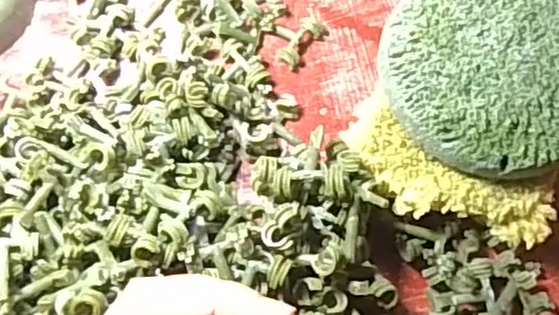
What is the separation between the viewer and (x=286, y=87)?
1.133 feet

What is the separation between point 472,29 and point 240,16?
12.8 centimetres

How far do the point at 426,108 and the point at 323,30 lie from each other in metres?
0.096

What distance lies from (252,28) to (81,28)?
0.097 meters

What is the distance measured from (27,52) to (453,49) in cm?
24.0

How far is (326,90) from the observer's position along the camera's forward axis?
0.347m

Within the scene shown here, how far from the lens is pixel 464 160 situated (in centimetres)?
28.5

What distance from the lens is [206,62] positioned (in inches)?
13.29

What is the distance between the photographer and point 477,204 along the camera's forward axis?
0.983 ft

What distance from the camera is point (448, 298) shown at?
0.305 meters

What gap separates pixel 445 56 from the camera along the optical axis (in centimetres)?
28.6

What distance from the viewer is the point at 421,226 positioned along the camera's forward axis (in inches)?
12.51

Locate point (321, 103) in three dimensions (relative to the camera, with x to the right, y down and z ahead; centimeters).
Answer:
(2.3, -3.1, 34.5)

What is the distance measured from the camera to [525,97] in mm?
280

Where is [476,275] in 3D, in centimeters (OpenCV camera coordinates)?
(9.4, 5.5, 31.1)

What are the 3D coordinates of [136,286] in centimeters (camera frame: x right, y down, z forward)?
(-5.1, 4.4, 21.8)
